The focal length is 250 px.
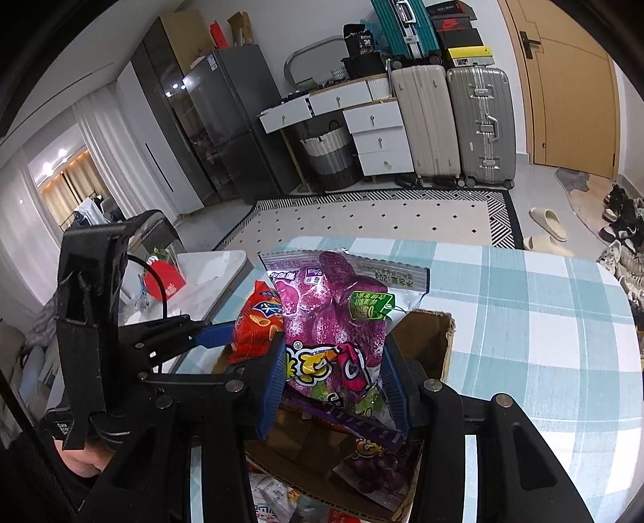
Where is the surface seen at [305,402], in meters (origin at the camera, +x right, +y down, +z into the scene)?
(-0.015, 0.065, 0.119)

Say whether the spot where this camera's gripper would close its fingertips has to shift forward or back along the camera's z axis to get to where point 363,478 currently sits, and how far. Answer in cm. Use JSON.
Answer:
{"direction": "forward", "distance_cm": 4.4}

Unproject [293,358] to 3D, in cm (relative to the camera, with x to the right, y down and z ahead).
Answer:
(-2.0, 4.0, 11.8)

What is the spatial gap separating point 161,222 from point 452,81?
2300mm

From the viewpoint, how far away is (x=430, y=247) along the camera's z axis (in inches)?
16.19

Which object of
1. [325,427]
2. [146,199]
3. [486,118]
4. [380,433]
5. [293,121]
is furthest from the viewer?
[146,199]

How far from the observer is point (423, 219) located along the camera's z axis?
1287mm

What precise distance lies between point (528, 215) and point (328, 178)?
5.034 ft

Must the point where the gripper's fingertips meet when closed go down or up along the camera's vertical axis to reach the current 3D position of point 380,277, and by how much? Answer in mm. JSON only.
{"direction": "up", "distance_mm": 37}

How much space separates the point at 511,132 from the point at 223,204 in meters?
3.308

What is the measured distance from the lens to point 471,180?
4.414 ft

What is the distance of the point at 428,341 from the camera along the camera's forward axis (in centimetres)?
20.8

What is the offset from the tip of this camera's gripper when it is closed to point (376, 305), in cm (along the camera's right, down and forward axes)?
(1.8, -2.5, -2.3)

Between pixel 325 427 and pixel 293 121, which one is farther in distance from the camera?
pixel 293 121

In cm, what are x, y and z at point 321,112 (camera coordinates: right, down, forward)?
(-9.0, -125.8, 155.7)

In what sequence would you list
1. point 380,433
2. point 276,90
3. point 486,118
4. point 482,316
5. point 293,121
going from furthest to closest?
point 276,90 > point 293,121 > point 486,118 > point 482,316 > point 380,433

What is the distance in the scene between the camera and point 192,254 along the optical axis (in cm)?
103.3

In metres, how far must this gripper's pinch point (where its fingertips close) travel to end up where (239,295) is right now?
0.382

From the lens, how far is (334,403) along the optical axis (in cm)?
11.6

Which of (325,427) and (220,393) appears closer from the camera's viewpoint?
(220,393)

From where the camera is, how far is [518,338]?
24.2 cm

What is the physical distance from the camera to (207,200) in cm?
305.0

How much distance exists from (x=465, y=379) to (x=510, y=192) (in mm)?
1522

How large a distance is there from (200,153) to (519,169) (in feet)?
11.124

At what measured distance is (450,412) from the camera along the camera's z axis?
0.062m

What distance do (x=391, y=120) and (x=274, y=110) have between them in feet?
3.278

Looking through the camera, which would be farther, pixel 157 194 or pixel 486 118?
pixel 157 194
